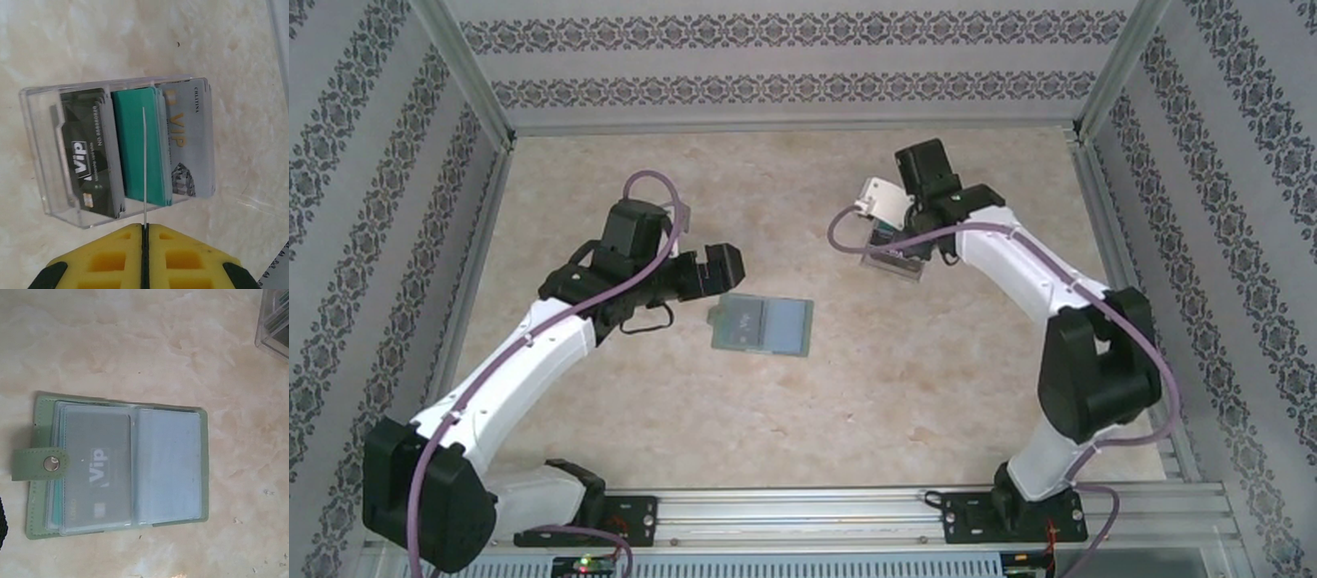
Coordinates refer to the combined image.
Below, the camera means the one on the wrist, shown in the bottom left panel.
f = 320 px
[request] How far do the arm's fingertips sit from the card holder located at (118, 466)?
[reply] The gap is 0.176 m.
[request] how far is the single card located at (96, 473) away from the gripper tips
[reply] 0.171 m away.
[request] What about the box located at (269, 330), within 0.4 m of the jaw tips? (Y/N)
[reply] Y
